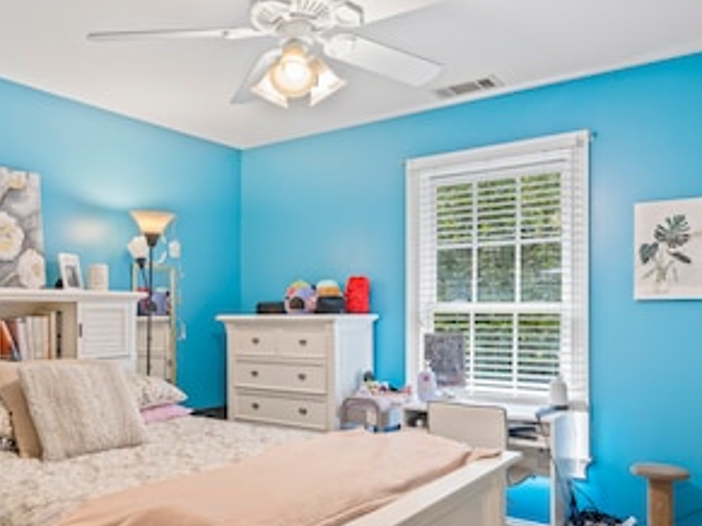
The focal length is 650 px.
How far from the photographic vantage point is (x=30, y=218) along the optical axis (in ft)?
11.0

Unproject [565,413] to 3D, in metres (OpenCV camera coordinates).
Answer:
(1.11, 0.81, 3.59)

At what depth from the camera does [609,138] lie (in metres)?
3.69

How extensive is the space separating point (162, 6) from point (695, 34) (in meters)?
2.42

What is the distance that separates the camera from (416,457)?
2290 mm

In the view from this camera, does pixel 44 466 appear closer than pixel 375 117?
Yes

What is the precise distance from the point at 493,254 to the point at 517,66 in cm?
108

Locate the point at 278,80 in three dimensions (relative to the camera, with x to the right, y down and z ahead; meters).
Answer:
(-0.27, -0.65, 2.33)

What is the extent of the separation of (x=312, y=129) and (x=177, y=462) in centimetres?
286

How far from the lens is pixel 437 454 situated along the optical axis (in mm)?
2359

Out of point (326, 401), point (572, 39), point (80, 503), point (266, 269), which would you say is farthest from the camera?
point (266, 269)

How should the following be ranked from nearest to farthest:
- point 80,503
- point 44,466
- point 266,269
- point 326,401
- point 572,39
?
point 80,503
point 44,466
point 572,39
point 326,401
point 266,269

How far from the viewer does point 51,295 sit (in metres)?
3.10

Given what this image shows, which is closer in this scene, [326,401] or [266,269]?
[326,401]

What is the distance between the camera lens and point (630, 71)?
3.65 meters

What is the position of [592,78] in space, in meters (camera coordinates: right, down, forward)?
(1.26, -0.98, 3.74)

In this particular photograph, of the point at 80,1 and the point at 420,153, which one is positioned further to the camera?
the point at 420,153

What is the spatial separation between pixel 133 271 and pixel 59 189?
74cm

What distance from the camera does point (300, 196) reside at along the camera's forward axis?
473 centimetres

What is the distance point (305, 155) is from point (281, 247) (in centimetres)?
69

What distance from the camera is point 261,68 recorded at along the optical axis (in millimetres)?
2424

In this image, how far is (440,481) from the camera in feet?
7.01

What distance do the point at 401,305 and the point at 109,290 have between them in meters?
1.86
